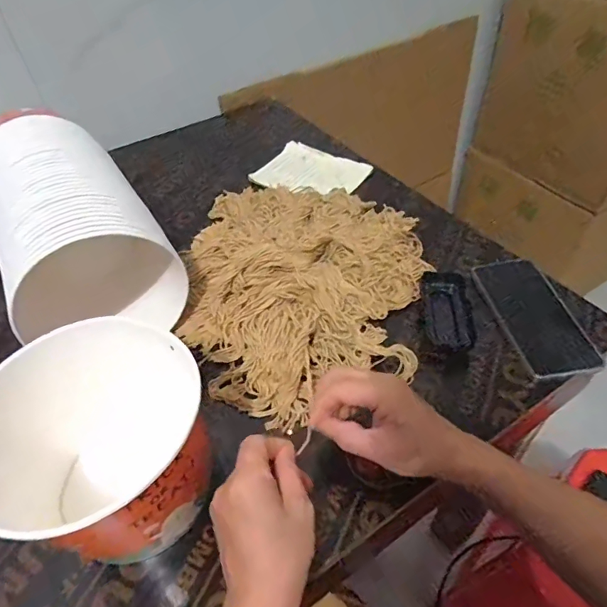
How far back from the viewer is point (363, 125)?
1538 millimetres

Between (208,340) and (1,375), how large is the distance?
8.23 inches

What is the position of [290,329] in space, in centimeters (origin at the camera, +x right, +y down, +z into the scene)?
(-1.4, 2.7, 46.8)

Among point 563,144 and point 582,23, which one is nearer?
point 582,23

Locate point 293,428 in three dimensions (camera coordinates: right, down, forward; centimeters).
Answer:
(-1.0, 12.1, 42.9)

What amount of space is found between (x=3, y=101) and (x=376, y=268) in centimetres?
65.5

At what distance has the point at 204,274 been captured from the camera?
55.0cm

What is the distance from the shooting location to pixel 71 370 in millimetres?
336

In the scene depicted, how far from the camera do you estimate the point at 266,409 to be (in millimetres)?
441

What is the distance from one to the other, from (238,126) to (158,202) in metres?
0.234

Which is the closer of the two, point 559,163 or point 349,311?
point 349,311

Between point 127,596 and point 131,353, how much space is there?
18.7 centimetres

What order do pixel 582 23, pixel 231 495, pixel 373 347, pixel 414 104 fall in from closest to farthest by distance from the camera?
pixel 231 495
pixel 373 347
pixel 582 23
pixel 414 104

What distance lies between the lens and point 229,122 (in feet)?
2.829

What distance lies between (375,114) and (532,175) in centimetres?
53.9

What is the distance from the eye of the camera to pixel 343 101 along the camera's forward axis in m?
1.538

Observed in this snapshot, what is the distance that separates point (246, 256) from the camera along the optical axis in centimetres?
53.2

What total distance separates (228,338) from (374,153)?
4.088ft

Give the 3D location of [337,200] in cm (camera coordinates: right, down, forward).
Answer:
(4.6, -13.6, 59.1)

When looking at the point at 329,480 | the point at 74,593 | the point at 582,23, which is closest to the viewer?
the point at 74,593

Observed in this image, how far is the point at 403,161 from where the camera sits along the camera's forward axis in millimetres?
1523

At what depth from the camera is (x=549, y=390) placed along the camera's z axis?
0.441 m

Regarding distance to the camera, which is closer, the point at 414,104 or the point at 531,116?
the point at 531,116
